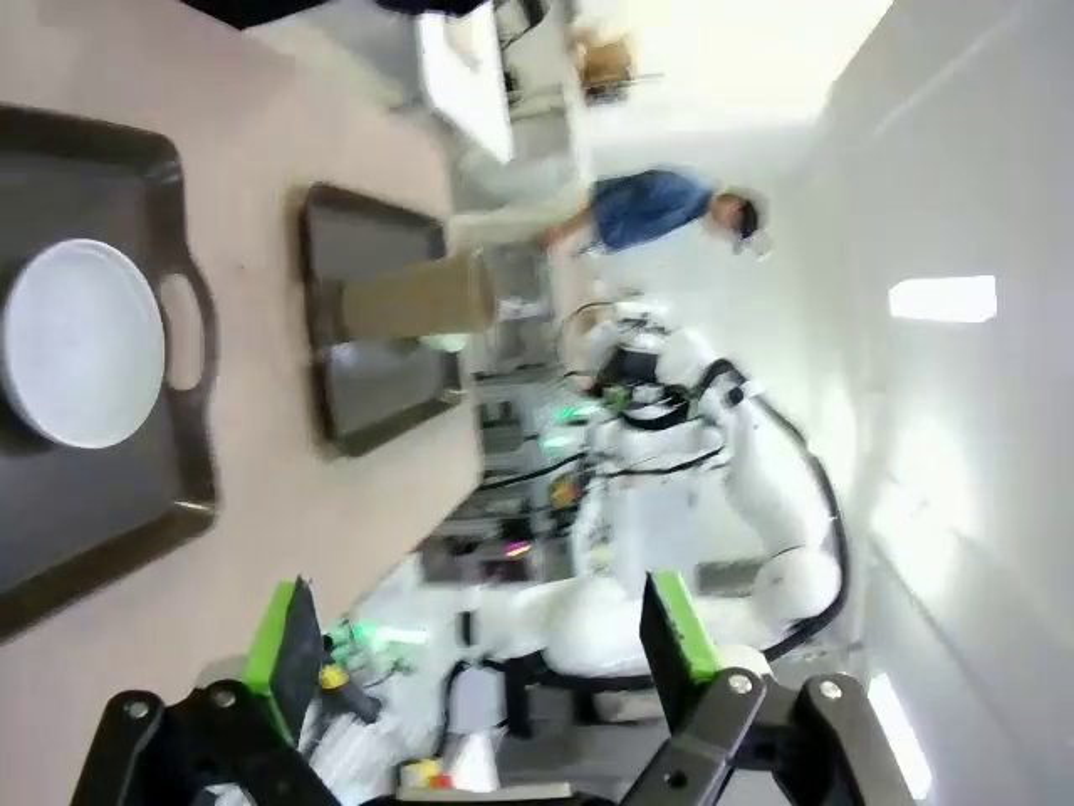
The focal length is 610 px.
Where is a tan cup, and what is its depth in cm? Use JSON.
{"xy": [410, 298], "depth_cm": 59.8}
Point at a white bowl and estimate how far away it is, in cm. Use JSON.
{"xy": [81, 345], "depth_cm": 29.1}
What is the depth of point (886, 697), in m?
3.110
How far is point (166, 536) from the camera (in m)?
0.356
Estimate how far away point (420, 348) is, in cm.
84.8
